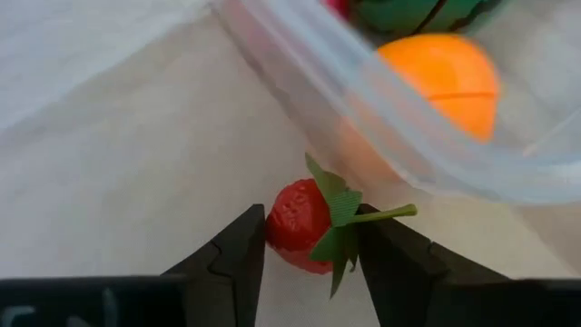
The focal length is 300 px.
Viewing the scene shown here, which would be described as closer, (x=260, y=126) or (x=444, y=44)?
(x=444, y=44)

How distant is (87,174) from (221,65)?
8.6cm

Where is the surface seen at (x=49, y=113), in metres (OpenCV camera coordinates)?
(-0.124, -0.027, 0.152)

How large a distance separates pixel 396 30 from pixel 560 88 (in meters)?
0.109

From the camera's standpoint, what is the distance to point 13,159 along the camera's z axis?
144 mm

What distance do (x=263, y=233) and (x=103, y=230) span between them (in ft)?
0.276

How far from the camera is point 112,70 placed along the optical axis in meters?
0.159

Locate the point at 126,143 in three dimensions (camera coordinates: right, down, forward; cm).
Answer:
(-8.0, -1.1, 14.5)

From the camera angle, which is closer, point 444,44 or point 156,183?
point 444,44

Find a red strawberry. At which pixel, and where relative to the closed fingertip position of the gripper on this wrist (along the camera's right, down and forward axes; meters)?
(304, 221), offset (-0.005, -0.001, -0.015)

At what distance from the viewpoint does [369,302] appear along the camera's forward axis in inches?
4.70

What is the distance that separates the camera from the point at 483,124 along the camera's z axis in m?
0.092

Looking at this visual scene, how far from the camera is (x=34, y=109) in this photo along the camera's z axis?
0.153 m

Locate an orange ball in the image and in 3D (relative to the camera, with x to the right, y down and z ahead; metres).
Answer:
[439,74], at (0.048, -0.029, 0.092)

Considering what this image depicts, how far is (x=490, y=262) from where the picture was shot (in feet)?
0.405

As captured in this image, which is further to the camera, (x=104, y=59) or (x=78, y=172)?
(x=104, y=59)

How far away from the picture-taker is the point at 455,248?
0.413ft

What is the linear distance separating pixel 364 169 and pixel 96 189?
0.403 ft

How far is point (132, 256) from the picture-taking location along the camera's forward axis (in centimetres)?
12.8
